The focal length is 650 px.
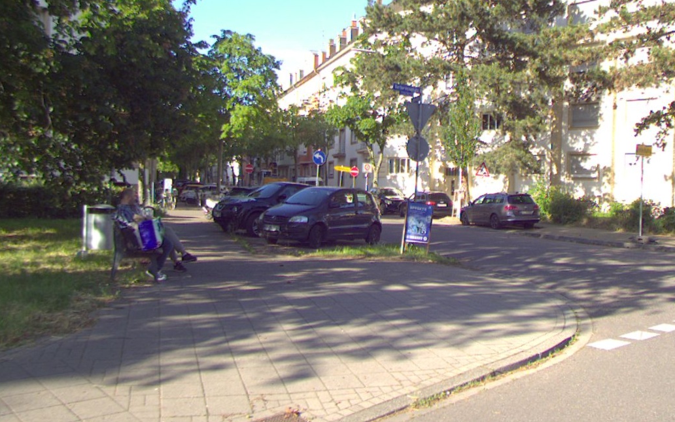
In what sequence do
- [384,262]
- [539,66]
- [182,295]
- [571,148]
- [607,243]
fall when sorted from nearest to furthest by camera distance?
[182,295], [384,262], [607,243], [539,66], [571,148]

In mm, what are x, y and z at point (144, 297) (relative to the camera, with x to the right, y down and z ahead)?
(-2241, 966, 7712)

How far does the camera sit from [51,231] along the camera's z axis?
16.4m

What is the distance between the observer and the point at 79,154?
11.9 meters

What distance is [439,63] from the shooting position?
34.0m

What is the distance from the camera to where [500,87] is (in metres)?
33.5

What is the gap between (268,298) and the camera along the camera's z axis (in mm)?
7960

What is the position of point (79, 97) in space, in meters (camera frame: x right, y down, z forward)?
(-4.37, -1.85, 11.19)

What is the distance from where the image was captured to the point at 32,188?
68.7 ft

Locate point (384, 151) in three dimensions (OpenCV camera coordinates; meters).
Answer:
(3.27, -3.95, 44.51)

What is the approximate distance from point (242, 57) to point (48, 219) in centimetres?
2603

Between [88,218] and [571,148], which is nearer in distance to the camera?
[88,218]

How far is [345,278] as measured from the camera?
397 inches

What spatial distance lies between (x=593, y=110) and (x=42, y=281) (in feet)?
127

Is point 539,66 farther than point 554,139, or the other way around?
point 554,139

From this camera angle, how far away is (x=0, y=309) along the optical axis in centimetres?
632

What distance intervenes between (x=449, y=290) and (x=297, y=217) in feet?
21.7

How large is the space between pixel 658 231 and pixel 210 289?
65.8 ft

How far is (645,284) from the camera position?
1101 centimetres

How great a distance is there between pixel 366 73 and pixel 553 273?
99.1ft

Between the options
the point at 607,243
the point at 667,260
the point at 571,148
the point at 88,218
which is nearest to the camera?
the point at 88,218

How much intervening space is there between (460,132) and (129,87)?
21.4 m

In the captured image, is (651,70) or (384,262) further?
(651,70)
